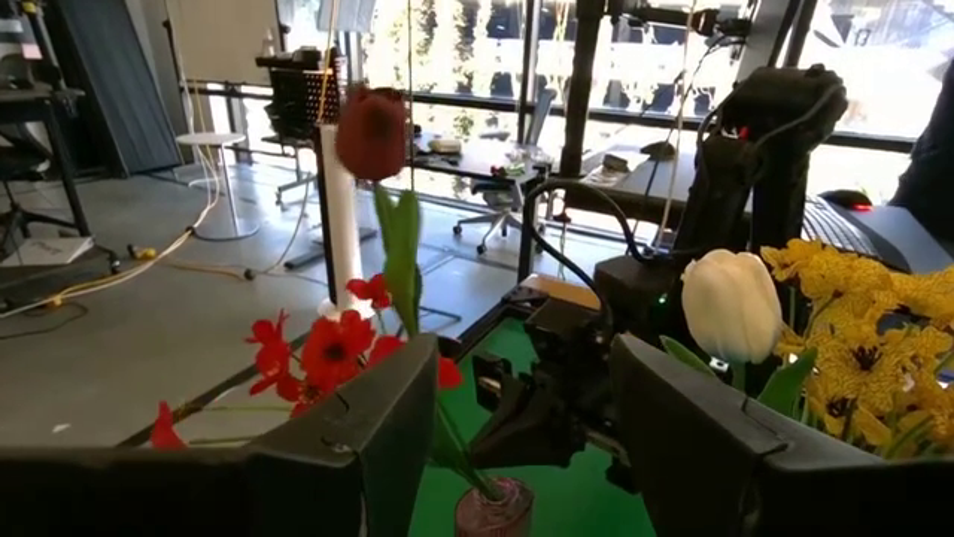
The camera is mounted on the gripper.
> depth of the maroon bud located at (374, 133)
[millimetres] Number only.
226
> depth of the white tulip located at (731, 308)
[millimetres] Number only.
188
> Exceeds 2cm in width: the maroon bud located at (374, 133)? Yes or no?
yes
